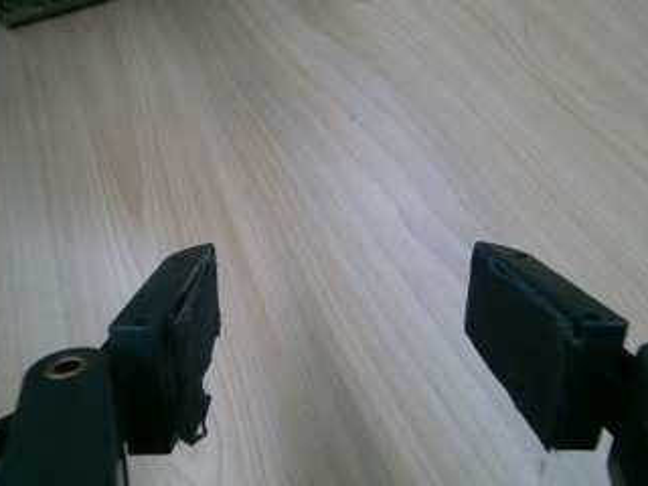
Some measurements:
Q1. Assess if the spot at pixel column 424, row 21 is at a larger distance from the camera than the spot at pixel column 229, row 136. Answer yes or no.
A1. Yes

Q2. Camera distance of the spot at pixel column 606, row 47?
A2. About 24.5 centimeters

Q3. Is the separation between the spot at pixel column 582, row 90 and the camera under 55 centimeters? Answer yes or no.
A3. Yes

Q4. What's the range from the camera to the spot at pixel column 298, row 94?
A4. About 23.0 centimeters

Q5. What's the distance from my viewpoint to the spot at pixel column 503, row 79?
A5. About 23.4 centimeters

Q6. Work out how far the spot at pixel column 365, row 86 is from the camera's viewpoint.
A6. About 23.2 centimeters

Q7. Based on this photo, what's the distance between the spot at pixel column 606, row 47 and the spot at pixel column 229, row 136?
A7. About 20.9 centimeters

